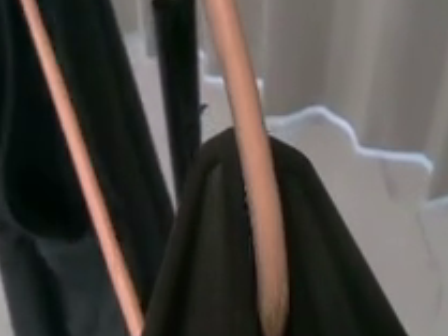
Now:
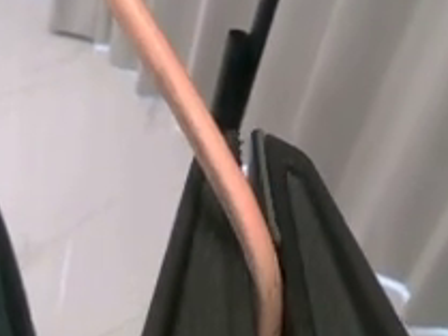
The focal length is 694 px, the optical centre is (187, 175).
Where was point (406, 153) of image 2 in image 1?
[387, 25]
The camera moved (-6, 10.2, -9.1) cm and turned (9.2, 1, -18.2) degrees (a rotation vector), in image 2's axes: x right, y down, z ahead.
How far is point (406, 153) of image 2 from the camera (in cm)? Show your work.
In image 1: (387, 25)
Lens distortion: small
Without the rotation = (387, 25) rotated by (-9.2, -1, 18.2) degrees = (390, 204)
Shift in y = 204 - 153 = 51 px
Pixels from centre = 204 - 175 = 29 px
Depth = (focal length · move down - pixels from centre · move ahead) / shift = (694 · 10.2 - 29 · (-9.1)) / 51 = (7078.8 - (-263.9)) / 51 = 7342.7 / 51 = 144.0 cm
